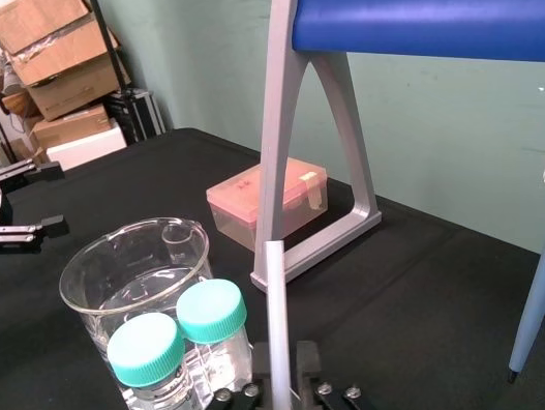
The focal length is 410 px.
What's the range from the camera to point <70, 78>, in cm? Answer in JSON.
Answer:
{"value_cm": 167.2}
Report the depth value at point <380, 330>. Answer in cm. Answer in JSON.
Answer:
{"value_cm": 32.5}
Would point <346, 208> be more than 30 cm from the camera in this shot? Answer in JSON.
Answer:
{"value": true}
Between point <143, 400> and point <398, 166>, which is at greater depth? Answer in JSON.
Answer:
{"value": "point <398, 166>"}
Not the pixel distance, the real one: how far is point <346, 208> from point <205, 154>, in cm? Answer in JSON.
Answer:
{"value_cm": 31.2}
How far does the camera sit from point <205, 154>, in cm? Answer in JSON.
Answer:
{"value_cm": 70.5}
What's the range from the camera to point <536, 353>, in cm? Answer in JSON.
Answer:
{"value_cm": 28.8}
